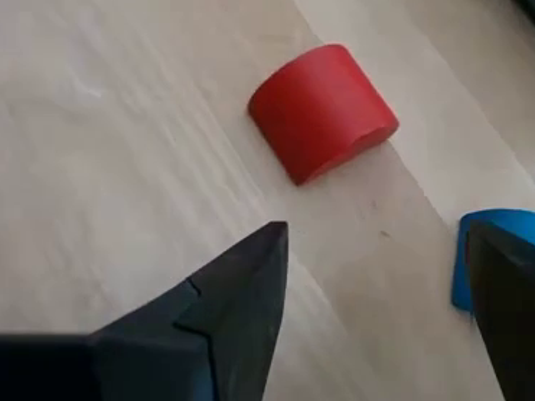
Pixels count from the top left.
For the jaws to reach the small red block, they need to travel 0.5 inches to the left, 0.8 inches up and 1.1 inches forward.
